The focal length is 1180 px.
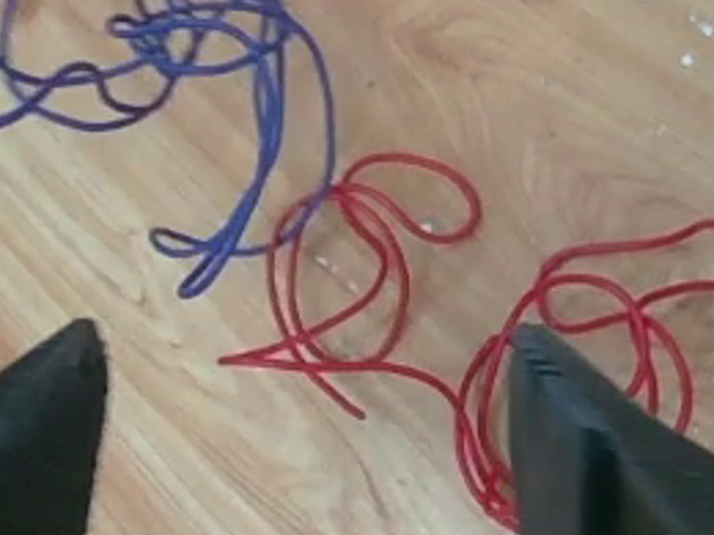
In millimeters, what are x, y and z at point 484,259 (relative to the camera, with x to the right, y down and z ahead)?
(28, -2, 258)

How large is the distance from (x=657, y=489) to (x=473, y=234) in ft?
0.56

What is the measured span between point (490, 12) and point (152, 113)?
0.09m

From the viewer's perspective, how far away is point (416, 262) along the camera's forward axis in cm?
26.4

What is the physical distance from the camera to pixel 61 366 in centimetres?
12.7

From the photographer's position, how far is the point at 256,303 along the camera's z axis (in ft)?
0.92

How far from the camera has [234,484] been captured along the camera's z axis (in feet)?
0.89

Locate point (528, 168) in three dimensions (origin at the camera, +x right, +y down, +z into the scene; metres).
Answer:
(0.038, -0.022, 0.257)

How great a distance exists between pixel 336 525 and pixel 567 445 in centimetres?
15.9

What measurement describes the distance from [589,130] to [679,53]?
25 mm

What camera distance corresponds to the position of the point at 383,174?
0.891 ft

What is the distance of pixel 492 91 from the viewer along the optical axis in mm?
264

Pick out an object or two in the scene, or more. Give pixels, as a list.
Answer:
- short cable (580, 322)
- thin red wire (416, 163)

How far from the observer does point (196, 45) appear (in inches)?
11.82

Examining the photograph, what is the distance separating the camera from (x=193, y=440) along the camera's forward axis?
0.914 ft
